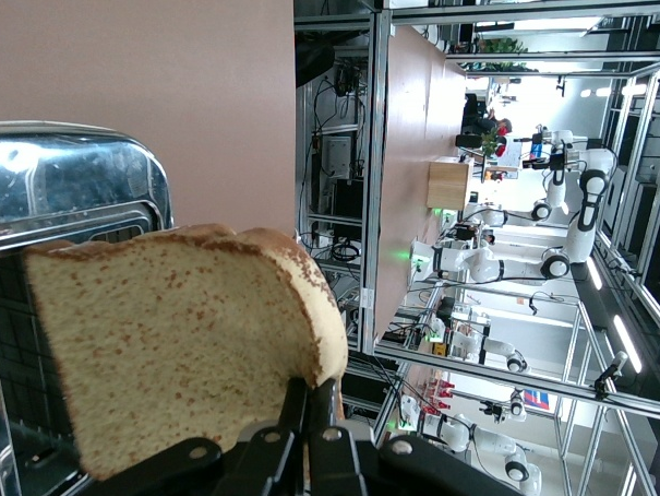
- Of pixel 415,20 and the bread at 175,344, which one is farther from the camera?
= pixel 415,20
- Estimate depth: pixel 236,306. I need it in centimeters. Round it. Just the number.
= 16
